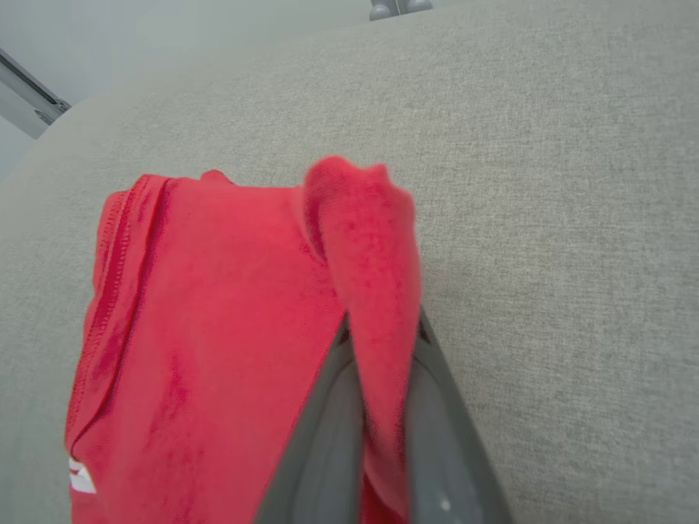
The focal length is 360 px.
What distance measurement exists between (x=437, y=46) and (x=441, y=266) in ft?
0.620

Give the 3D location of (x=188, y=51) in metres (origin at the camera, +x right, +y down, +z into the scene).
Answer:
(-0.352, -0.464, 0.789)

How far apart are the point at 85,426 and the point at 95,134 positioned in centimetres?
37.5

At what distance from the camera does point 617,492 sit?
0.114 metres

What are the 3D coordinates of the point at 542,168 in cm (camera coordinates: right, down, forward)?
(9.7, -4.7, 17.5)

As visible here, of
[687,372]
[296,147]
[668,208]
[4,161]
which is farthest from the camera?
[4,161]

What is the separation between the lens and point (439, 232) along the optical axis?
17.9 centimetres

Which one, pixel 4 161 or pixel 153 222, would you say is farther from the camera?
pixel 4 161

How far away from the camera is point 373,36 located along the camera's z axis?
0.308 metres

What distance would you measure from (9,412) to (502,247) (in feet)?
1.143

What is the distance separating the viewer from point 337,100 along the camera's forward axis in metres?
0.265

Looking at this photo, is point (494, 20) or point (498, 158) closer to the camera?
point (498, 158)

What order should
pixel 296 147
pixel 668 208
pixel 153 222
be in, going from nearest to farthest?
pixel 668 208 < pixel 153 222 < pixel 296 147

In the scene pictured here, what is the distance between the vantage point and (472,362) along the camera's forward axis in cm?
14.8

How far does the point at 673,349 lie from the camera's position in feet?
0.404

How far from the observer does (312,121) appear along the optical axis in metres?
0.263

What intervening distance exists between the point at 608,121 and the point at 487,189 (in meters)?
0.071

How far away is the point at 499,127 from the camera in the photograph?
0.197m

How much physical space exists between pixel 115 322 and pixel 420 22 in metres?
0.315

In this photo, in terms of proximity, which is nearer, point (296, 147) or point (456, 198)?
point (456, 198)

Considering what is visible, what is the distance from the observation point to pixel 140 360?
165 mm

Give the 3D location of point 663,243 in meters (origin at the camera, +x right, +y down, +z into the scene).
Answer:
(0.130, -0.008, 0.139)

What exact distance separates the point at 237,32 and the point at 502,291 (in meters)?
0.795
